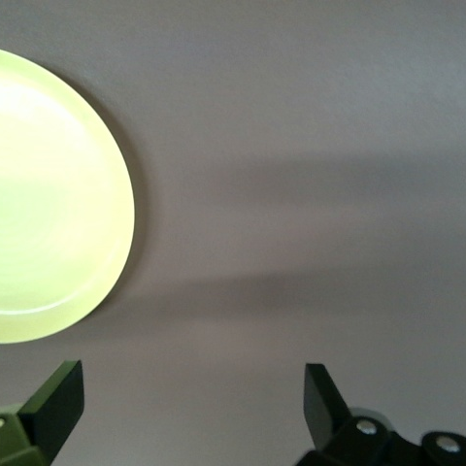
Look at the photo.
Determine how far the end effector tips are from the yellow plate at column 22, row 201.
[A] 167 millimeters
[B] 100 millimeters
[A]
